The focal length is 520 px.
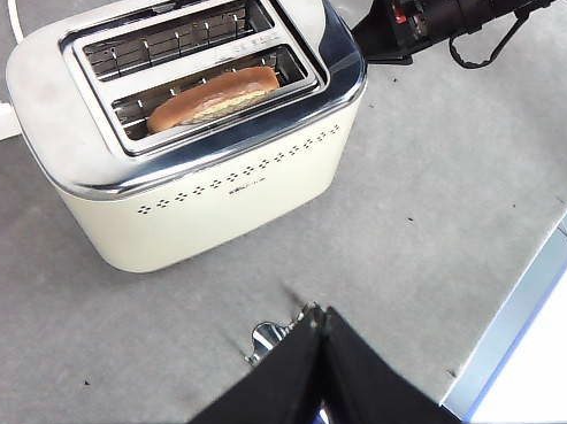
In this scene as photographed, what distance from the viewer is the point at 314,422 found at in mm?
108

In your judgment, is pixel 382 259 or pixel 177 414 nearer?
pixel 177 414

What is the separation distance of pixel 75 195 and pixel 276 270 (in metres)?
0.23

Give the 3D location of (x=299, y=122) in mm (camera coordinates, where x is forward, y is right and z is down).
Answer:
(379, 12, -65)

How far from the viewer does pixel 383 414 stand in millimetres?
79

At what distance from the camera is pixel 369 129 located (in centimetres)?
60.3

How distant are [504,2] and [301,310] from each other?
0.35m

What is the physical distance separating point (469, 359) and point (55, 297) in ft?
1.29

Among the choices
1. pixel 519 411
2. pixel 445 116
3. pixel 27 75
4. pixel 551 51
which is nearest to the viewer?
pixel 27 75

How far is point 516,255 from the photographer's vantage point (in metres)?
0.55

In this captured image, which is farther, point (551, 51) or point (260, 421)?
point (551, 51)

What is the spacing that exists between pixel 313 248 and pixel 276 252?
1.50 inches

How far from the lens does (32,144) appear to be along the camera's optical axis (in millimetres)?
353

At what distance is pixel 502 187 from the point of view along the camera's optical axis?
58.6cm

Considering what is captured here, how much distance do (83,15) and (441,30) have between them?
317 millimetres

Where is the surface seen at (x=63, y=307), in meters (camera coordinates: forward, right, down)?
(0.491, -0.198, 0.087)

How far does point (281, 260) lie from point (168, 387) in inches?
6.15

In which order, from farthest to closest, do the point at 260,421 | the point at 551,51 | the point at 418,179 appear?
the point at 551,51, the point at 418,179, the point at 260,421

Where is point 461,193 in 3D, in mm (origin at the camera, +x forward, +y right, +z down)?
(578, 201, -21)

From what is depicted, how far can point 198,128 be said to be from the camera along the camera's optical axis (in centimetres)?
35.8

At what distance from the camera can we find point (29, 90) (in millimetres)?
364

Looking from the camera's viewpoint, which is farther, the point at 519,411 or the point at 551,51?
the point at 551,51

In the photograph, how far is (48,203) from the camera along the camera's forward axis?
0.53m
